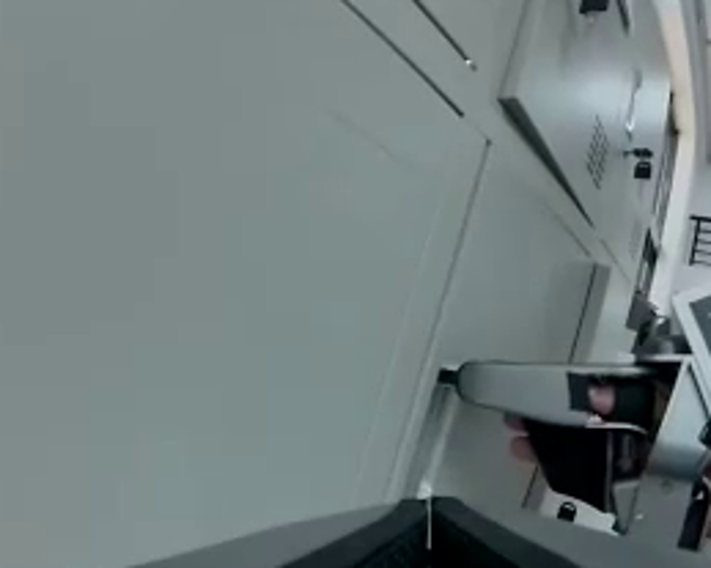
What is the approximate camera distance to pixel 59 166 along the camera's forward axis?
0.110m

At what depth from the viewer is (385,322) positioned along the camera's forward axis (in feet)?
0.702

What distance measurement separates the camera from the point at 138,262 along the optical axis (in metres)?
0.131

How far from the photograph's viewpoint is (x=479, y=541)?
7.7 centimetres

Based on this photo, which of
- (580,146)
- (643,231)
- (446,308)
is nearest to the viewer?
(446,308)

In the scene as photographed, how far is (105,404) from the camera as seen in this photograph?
0.424 ft

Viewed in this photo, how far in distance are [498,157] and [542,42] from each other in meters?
0.097

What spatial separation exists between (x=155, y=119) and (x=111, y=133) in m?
0.014

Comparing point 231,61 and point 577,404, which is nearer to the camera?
point 231,61

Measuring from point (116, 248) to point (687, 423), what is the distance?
0.234 m

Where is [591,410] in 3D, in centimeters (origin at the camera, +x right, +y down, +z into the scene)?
(11.6, 6.4, 17.9)

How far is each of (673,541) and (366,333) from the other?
0.634 ft

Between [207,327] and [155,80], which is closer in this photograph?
[155,80]

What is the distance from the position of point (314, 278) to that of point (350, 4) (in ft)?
0.396

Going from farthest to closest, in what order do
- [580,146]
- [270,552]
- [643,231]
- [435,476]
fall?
[643,231], [580,146], [435,476], [270,552]

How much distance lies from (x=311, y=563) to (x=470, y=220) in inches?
8.57

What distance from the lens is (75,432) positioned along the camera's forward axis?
12.3cm

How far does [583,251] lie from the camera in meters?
0.409

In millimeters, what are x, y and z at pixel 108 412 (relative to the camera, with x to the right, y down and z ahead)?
(-84, 42, 130)

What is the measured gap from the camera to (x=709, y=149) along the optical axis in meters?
4.279

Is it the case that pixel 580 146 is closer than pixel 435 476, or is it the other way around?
pixel 435 476

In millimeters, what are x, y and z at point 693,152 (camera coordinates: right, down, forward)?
(4327, -1805, 4183)

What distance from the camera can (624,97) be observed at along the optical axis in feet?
1.422
